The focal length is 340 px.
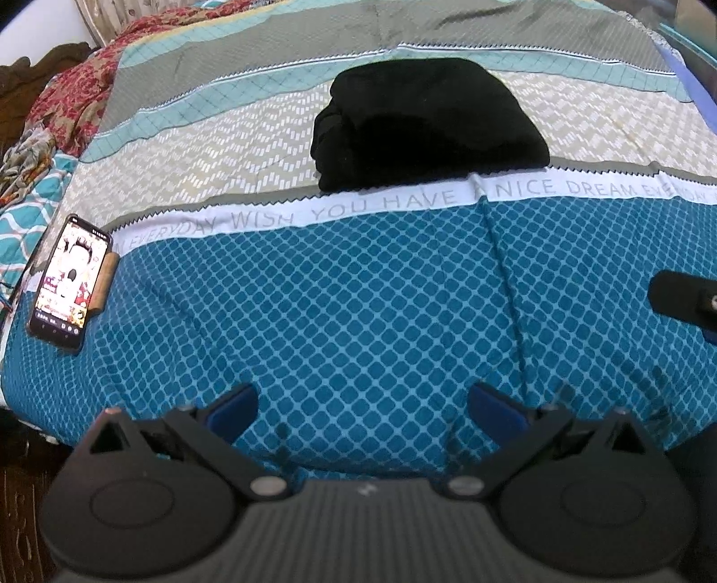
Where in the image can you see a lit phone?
[69,282]

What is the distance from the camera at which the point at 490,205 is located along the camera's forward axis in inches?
10.00

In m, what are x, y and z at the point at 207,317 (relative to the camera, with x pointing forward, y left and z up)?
(0.240, 0.125, -0.007)

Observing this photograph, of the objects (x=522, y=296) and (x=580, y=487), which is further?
(x=522, y=296)

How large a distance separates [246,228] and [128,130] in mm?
490

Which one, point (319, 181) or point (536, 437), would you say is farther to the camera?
point (319, 181)

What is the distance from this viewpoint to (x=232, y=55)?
0.467 metres

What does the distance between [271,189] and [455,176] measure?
0.177 m

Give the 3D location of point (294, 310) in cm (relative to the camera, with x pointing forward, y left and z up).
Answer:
(23.5, 5.2, -0.1)

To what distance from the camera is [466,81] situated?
272 mm

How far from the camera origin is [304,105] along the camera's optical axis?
39.6 centimetres

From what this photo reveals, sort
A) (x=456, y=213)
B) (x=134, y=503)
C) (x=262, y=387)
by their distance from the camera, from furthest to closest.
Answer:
(x=456, y=213), (x=262, y=387), (x=134, y=503)

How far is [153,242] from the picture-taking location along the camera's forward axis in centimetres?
29.3

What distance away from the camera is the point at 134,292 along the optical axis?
0.267 m

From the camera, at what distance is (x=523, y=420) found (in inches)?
3.67

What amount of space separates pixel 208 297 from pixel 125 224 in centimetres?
19.5

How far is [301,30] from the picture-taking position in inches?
18.23

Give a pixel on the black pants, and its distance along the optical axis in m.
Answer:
(426, 125), 0.241 m

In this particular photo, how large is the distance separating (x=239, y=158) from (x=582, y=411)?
41.6cm
